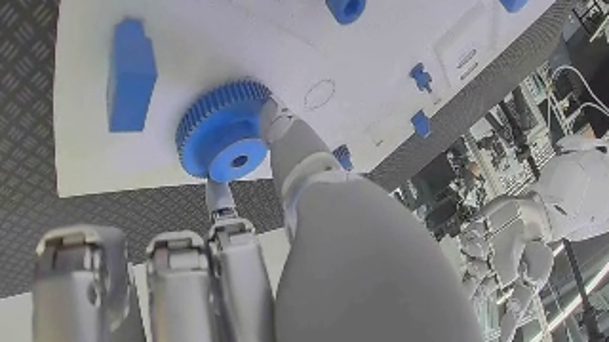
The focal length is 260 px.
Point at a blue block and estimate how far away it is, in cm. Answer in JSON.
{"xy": [132, 71], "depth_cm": 6.2}
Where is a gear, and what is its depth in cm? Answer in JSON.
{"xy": [229, 132], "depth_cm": 12.5}
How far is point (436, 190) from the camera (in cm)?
173.8
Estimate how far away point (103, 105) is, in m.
0.09
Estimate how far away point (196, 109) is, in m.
0.12
